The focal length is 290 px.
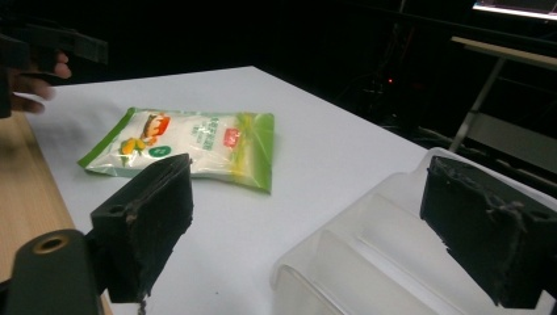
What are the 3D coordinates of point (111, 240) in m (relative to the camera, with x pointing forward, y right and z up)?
(0.066, -0.039, -0.019)

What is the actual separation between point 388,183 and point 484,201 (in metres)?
0.254

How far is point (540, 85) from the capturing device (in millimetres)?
1557

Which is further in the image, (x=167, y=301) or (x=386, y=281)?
(x=167, y=301)

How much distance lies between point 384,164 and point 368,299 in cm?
27.0

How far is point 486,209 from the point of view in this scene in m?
0.066

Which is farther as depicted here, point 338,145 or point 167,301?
point 338,145

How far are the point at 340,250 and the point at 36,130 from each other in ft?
1.409

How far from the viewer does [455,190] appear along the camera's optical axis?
0.077m

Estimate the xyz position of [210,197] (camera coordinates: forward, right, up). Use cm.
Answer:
(32.5, -7.6, -4.6)

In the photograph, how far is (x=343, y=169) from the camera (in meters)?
0.411

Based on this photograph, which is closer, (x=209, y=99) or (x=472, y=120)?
(x=209, y=99)

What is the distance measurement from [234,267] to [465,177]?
0.219 meters

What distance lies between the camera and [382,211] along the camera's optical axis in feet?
0.880

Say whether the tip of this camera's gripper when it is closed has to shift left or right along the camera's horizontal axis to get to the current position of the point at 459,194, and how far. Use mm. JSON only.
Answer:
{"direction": "right", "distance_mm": 39}

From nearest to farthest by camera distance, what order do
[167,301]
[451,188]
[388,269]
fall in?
[451,188]
[167,301]
[388,269]

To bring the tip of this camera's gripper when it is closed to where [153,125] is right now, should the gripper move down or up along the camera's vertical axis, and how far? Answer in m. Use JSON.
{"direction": "up", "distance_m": 0.049}

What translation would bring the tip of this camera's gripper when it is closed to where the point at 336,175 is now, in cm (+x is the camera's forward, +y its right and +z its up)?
(28.3, 7.3, -1.8)

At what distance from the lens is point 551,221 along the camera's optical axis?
0.056 m

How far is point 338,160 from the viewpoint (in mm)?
430

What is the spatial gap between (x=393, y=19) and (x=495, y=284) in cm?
129.3

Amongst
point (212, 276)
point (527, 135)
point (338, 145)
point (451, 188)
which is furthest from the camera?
point (527, 135)

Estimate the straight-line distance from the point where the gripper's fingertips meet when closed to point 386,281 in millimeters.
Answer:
123

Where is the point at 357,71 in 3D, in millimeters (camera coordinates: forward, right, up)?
(1965, 551, 591)

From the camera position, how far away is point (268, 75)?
2.424 ft

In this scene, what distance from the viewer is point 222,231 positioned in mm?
285

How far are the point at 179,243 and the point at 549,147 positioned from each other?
1721 mm
